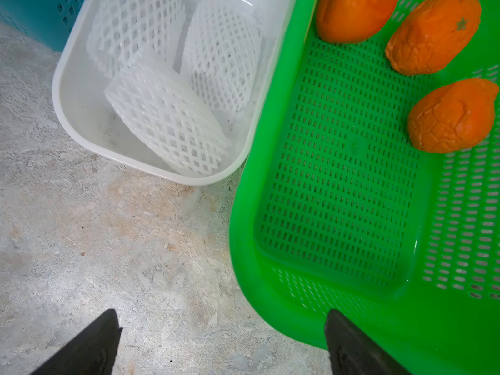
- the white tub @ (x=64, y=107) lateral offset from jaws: left: 5 in
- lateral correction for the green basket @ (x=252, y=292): right
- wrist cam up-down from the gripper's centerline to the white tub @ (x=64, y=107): up: 3 in
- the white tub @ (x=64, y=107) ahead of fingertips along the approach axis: 4 in
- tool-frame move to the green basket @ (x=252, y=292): right: 1 in, down: 1 in and forward: 1 in
